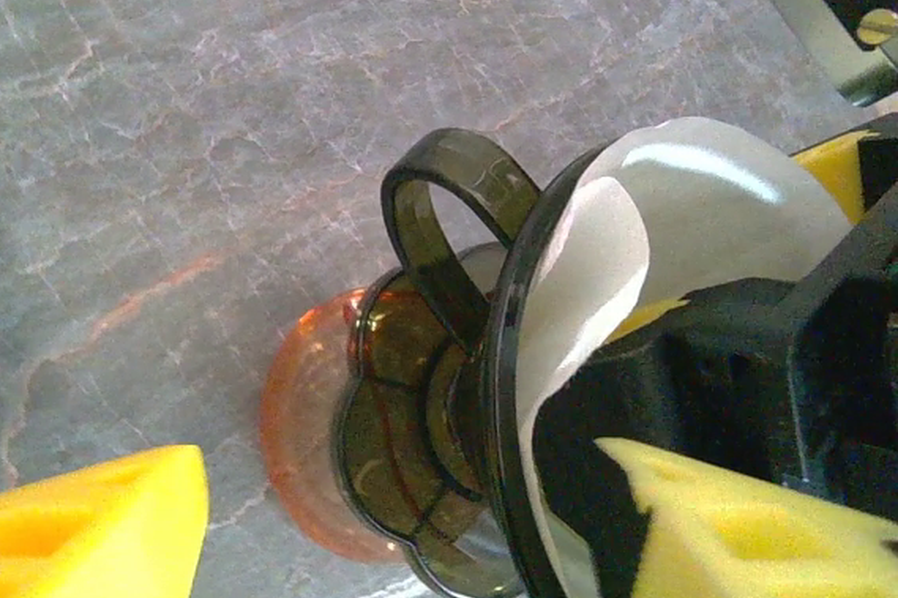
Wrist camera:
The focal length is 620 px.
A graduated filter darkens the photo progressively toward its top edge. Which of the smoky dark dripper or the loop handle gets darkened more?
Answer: The loop handle.
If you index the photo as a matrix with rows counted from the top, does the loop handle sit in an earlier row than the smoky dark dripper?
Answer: Yes.
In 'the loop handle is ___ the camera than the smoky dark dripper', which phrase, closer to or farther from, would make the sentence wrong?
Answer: Farther from.
